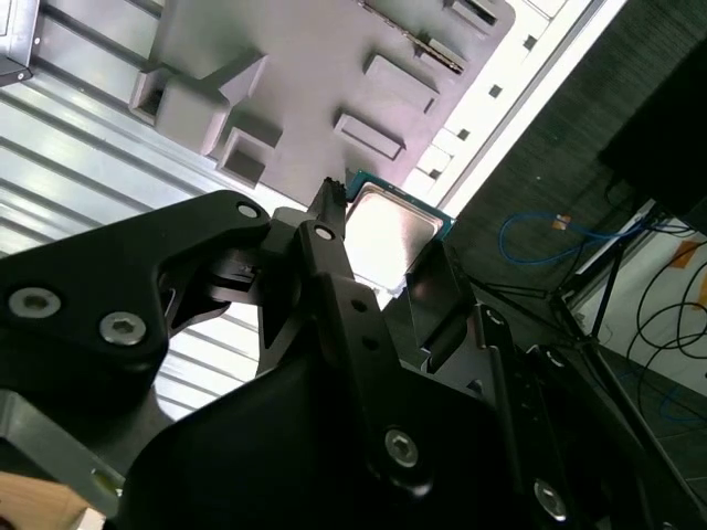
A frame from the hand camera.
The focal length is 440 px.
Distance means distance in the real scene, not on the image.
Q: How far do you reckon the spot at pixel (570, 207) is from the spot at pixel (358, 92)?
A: It's about 118.9 cm.
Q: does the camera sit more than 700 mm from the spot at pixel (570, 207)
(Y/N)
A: Y
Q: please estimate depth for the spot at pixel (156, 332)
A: Maybe 6.8 cm.
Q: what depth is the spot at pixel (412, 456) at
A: Around 6.5 cm.
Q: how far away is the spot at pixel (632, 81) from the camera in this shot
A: Close to 112.1 cm.
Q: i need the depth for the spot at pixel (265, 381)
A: I'd say 7.4 cm.
